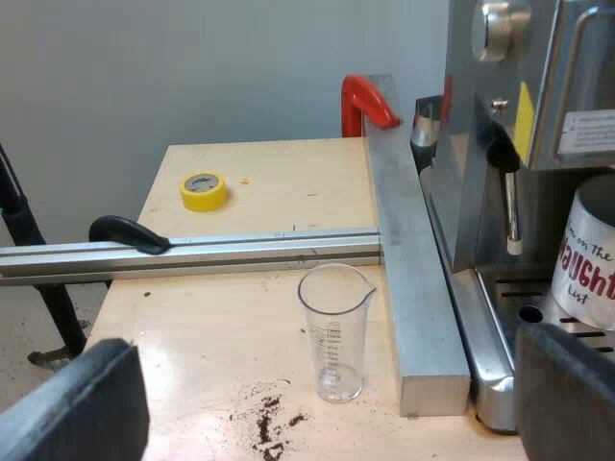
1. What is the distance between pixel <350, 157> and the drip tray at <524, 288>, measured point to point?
~34.4 cm.
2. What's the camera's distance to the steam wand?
~46.6 cm.
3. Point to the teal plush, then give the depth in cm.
I can't spot any teal plush.
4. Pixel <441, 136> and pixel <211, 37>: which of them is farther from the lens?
Pixel <211, 37>.
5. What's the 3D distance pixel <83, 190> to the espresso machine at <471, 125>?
~80.4 cm.
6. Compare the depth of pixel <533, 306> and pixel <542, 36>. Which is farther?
Pixel <533, 306>.
